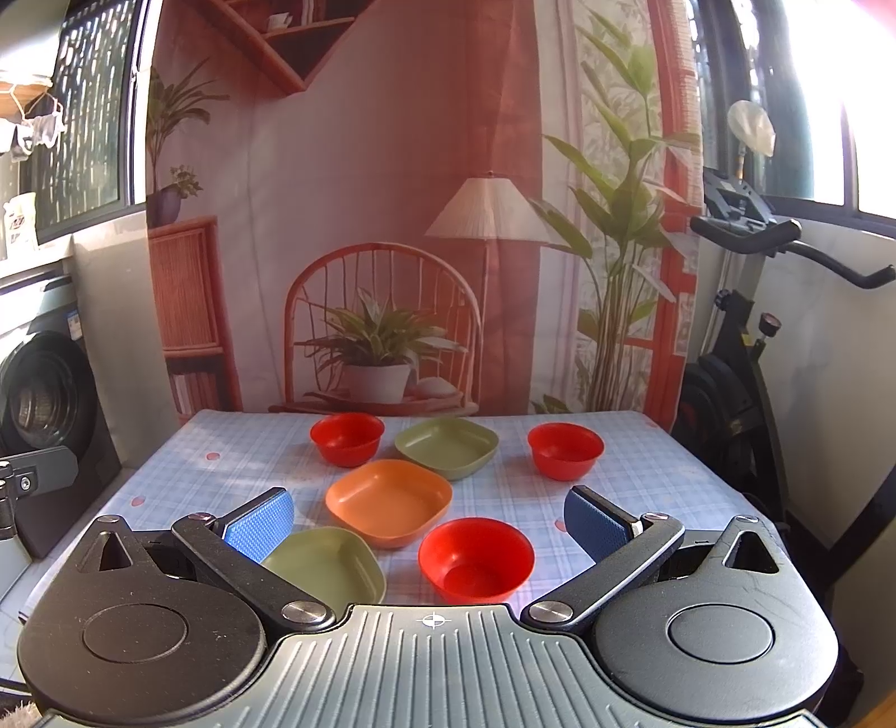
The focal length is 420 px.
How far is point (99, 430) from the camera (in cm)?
125.6
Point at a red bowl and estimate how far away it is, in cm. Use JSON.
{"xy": [474, 559], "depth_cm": 45.0}
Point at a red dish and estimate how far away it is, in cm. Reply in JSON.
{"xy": [346, 433], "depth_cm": 69.4}
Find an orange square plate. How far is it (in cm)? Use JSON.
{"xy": [390, 502], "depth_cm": 55.5}
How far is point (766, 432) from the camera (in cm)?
69.7
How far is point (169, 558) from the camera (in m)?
0.073
